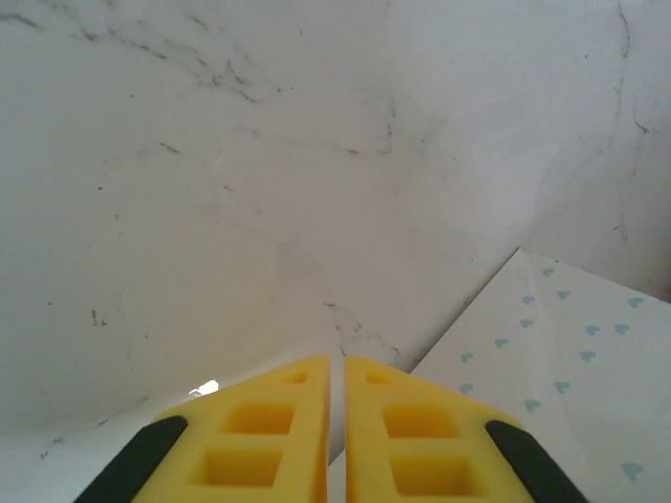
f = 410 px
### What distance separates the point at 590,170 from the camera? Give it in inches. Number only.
6

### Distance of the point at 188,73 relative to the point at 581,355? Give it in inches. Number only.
4

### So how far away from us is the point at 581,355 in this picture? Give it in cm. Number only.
10

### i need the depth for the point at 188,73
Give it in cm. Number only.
7

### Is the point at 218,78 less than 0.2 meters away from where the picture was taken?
Yes.

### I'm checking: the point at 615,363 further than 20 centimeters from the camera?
No.

